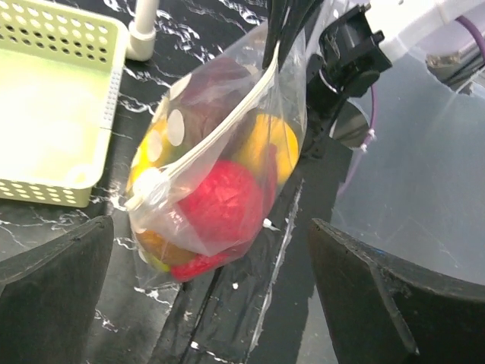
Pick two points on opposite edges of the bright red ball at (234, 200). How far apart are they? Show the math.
Physical span ≈ 5.9 cm
Opposite edges: (199, 237), (255, 179)
Span in the image = sqrt((255 - 199)^2 + (237 - 179)^2) = 81 px
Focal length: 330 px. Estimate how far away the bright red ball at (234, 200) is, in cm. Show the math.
Distance from the camera = focal length * physical span / span in the image = 330 * 5.9 / 81 = 24.0 cm
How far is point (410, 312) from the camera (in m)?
0.072
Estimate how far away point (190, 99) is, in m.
0.252
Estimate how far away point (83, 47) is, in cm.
39.9
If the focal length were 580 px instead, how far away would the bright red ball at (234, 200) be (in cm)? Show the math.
Distance from the camera = focal length * physical span / span in the image = 580 * 5.9 / 81 = 42.2 cm
